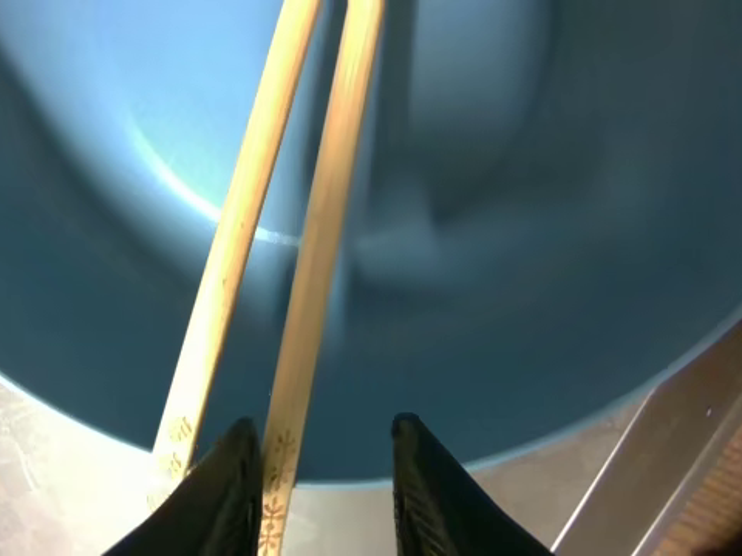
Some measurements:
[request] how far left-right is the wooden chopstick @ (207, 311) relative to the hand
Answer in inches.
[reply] 0.8 to the left
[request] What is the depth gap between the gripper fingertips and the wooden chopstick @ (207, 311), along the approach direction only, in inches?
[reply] 0.4
